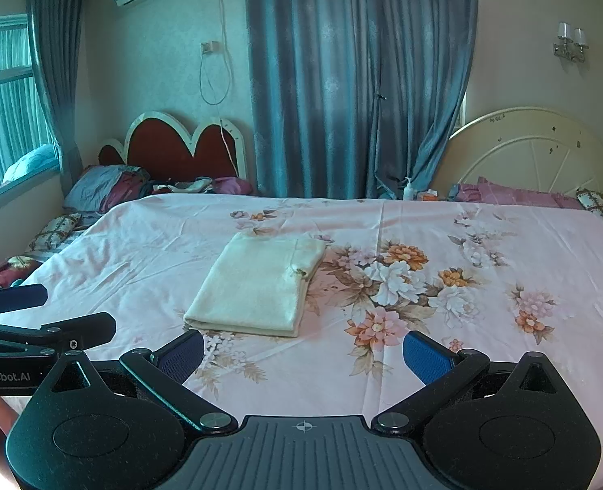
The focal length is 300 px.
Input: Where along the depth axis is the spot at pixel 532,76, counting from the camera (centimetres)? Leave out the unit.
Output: 134.0
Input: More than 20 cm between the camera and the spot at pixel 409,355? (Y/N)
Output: N
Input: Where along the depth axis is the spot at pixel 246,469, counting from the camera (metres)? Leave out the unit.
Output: 0.040
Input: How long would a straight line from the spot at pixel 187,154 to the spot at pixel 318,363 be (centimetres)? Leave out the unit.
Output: 206.4
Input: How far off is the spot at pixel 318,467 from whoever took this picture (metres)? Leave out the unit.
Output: 0.040
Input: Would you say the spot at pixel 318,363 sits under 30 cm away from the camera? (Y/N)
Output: N
